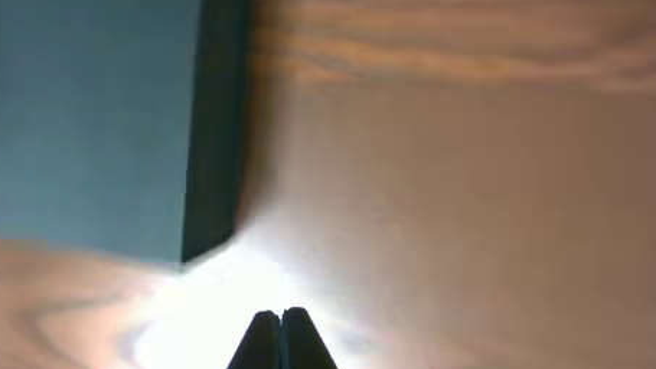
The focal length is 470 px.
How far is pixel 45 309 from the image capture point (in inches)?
14.70

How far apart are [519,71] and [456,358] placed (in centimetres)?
18.9

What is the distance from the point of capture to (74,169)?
10.46 inches

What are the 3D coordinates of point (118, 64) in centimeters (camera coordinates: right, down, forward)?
(-12.1, -7.0, 25.6)

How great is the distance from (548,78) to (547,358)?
175mm

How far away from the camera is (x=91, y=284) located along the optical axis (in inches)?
14.33

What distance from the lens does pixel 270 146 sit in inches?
13.05

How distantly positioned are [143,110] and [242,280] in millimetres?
148

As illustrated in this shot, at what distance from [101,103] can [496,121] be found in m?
0.242

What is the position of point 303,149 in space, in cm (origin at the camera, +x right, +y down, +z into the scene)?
(-1.8, -2.5, 32.8)

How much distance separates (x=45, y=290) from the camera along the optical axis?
372 millimetres

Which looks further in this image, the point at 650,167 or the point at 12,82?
the point at 650,167

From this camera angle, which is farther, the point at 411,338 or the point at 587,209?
the point at 411,338

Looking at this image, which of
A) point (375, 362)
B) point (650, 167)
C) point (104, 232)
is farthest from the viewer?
point (375, 362)

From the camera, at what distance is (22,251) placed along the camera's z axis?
1.224ft

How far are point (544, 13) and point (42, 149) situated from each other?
0.319 m

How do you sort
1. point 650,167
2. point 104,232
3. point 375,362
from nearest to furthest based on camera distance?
1. point 104,232
2. point 650,167
3. point 375,362

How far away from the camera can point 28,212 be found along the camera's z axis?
274 millimetres

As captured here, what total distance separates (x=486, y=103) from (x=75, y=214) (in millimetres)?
264

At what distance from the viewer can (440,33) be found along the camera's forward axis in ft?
1.010

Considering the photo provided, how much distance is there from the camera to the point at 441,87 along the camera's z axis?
0.310 metres

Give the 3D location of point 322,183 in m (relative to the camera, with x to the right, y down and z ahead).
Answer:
(-0.005, -0.001, 0.328)

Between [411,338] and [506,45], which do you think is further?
[411,338]
